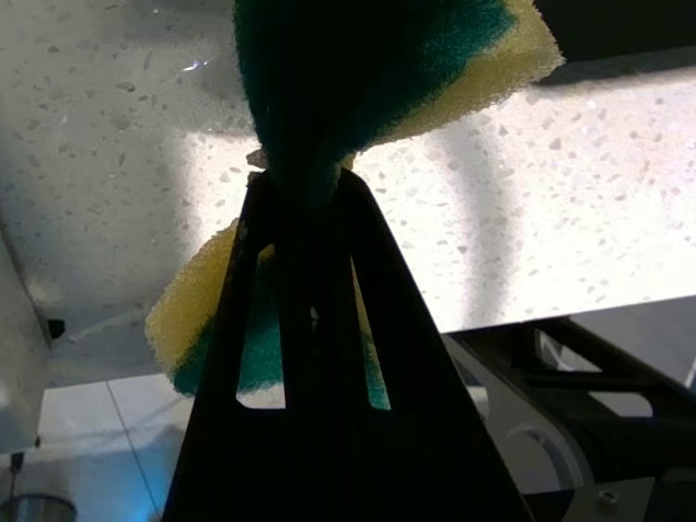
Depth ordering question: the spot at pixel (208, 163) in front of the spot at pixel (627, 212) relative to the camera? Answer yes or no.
yes
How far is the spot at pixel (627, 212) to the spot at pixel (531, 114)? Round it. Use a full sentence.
The real-world distance between the spot at pixel (627, 212) and the spot at pixel (531, 114) is approximately 6 cm.
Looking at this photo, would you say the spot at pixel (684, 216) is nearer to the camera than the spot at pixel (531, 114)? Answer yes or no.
no
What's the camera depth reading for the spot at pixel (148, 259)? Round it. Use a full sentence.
The spot at pixel (148, 259) has a depth from the camera of 23 cm.
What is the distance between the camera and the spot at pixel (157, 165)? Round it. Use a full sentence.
From the lens, the spot at pixel (157, 165) is about 21 cm away.
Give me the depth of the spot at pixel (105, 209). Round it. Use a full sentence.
The picture puts the spot at pixel (105, 209) at a depth of 22 cm.
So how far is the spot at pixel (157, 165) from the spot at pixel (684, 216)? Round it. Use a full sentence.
The straight-line distance between the spot at pixel (157, 165) and the spot at pixel (684, 216) is 17 cm.
